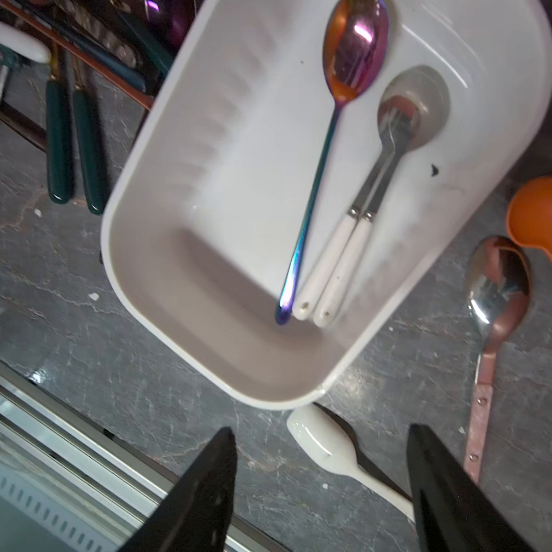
Query: To be placed on the pink handle located at (480, 422), does the iridescent spoon located at (357, 52) have to go down or up in the frame?
Result: down
Query: Which lateral direction should the end effector move to get clear of the pink handle located at (480, 422)?
Result: left
Query: In terms of the image's left and right, which way does the pink handle located at (480, 422) go to reach the iridescent spoon located at (357, 52)?
Result: left
